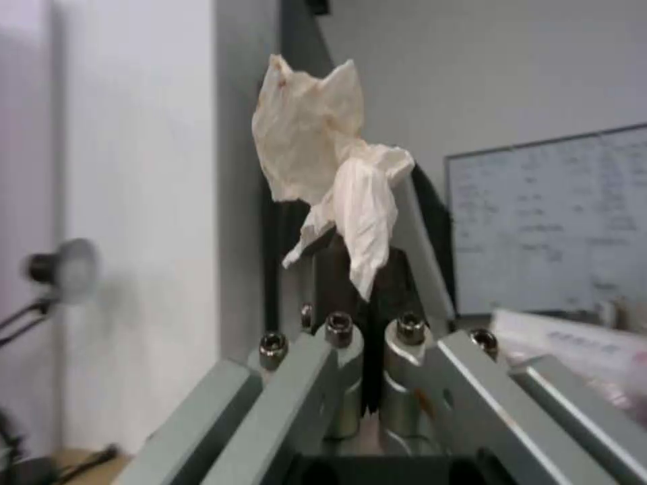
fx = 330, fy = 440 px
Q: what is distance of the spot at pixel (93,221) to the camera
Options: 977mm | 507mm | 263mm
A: 977mm
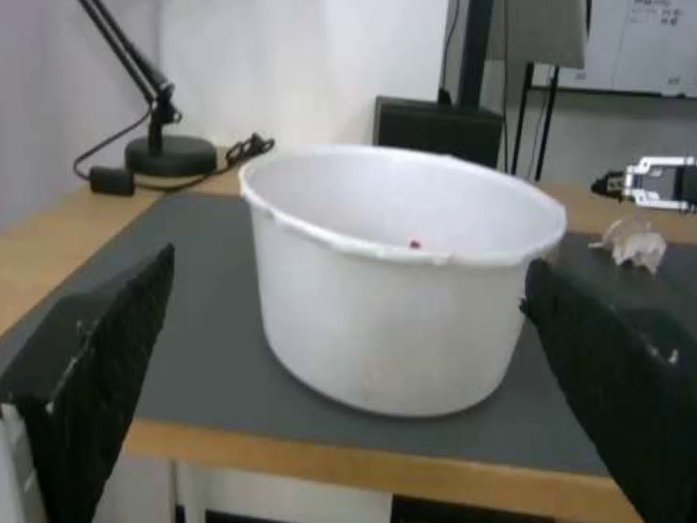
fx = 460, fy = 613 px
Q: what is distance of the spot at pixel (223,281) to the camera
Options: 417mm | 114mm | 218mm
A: 417mm
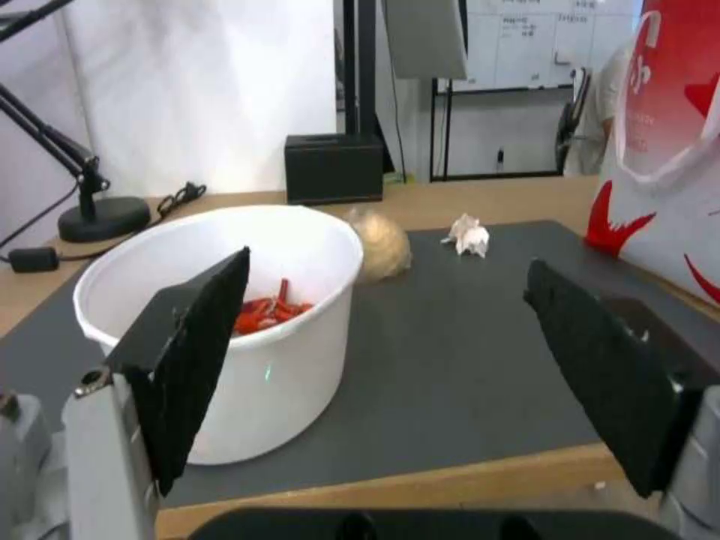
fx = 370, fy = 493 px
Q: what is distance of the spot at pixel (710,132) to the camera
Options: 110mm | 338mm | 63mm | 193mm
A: 338mm
